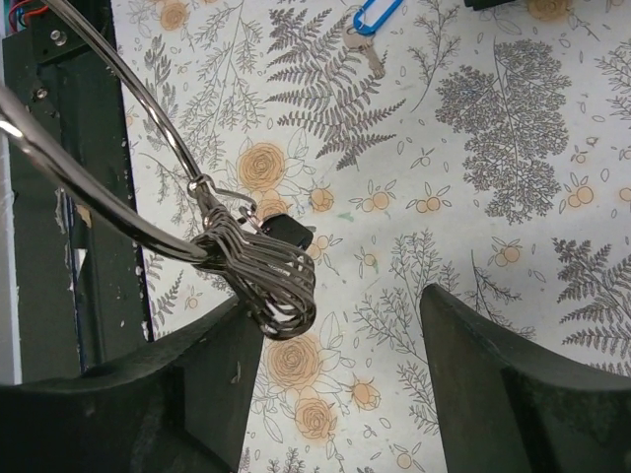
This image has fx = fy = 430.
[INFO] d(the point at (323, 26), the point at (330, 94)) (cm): 6.0
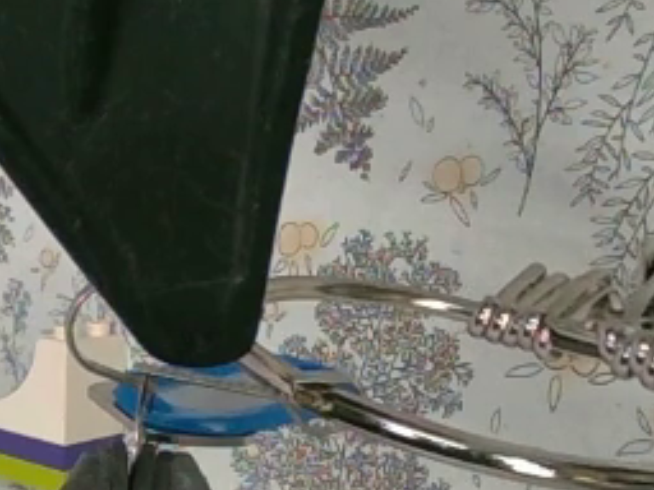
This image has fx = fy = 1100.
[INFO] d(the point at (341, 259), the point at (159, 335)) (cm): 23.2
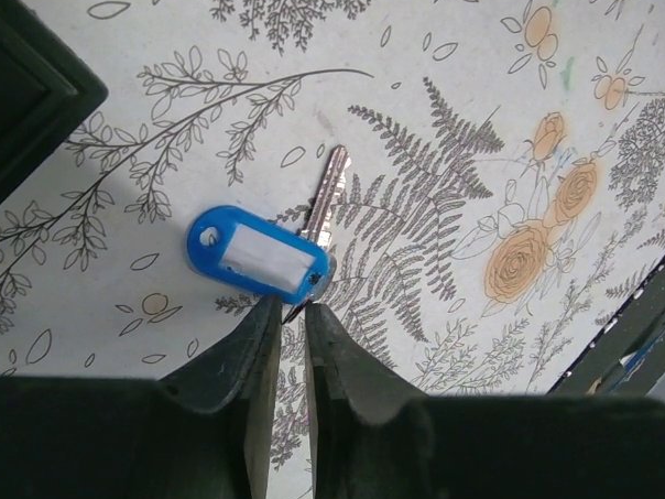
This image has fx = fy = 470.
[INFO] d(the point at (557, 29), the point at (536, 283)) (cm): 11.4
